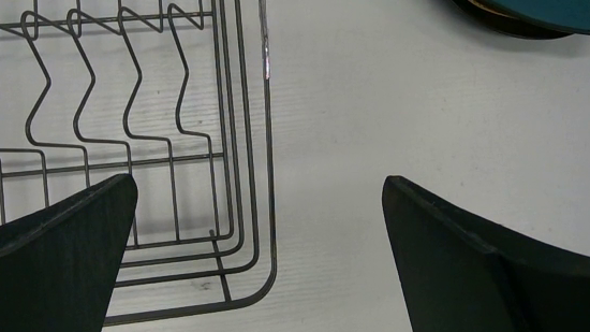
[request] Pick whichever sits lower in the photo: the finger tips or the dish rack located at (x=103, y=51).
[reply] The finger tips.
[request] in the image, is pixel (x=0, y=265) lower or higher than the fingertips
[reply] Lower.
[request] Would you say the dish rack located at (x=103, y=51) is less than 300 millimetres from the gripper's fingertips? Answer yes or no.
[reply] Yes.
